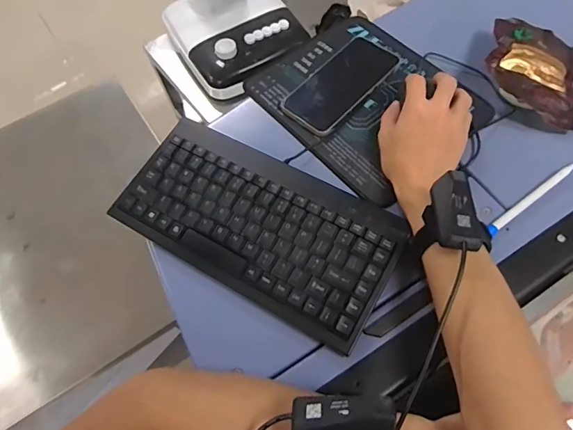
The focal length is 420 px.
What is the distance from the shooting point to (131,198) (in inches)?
18.01

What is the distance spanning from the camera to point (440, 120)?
0.430 meters

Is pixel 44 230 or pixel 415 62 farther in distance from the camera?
pixel 44 230

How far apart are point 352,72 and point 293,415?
0.407 meters

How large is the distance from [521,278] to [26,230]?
815 mm

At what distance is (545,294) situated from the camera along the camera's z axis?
40.8 centimetres

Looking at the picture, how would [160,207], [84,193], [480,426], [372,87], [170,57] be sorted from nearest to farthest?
[480,426], [160,207], [372,87], [84,193], [170,57]

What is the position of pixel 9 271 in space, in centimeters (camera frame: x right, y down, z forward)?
(-49.8, 10.1, 75.4)

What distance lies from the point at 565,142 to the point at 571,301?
0.188 metres

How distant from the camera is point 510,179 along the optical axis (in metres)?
0.463

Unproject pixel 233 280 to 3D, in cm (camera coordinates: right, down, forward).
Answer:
(-5.2, 6.5, 41.9)

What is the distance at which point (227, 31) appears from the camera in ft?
3.005

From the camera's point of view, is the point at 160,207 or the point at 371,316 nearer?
the point at 371,316

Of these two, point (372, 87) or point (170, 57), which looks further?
point (170, 57)

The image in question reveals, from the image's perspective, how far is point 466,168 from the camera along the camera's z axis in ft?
1.555

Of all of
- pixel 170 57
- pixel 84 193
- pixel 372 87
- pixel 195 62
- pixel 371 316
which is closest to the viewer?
pixel 371 316

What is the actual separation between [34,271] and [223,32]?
2.021ft

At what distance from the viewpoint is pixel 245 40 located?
89.0cm

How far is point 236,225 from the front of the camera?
43.6 cm

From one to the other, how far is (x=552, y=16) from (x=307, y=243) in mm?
478

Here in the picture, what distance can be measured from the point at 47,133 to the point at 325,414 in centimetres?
83.7

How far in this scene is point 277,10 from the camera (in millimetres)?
936

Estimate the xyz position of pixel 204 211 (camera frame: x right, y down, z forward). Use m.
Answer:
(-0.088, -0.003, 0.446)
